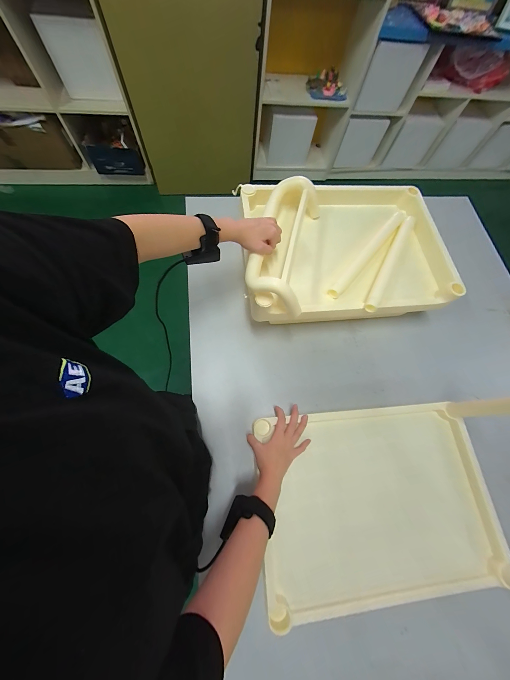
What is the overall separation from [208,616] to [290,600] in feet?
0.800

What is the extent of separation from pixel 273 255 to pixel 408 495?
593mm

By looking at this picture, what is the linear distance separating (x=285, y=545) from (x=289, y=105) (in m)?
2.102

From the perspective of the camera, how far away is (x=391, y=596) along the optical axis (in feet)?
1.385

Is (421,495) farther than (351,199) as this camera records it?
No

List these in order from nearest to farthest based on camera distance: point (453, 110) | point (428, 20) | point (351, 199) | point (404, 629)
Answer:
1. point (404, 629)
2. point (351, 199)
3. point (428, 20)
4. point (453, 110)

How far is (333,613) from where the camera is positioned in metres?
0.404

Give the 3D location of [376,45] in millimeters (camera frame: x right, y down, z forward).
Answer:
(624, -1518, 1214)

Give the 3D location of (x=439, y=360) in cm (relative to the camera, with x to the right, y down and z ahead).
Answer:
(47.5, 5.2, 60.6)

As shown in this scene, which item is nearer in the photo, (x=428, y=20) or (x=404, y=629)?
(x=404, y=629)

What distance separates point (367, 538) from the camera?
459 mm

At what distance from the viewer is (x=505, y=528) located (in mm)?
580

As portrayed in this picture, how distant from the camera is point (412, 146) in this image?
170.3 cm

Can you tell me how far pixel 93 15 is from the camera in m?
1.065

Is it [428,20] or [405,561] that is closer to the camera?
[405,561]

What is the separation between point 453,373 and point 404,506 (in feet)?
1.112

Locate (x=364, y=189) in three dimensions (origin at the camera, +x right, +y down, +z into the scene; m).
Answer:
(0.283, -0.391, 0.609)

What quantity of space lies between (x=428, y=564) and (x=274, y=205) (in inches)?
31.50

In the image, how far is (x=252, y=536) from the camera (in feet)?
1.085

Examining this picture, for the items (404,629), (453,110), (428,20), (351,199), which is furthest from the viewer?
(453,110)

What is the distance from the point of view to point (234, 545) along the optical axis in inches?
12.66

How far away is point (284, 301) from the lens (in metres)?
0.447

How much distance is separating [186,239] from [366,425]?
523mm
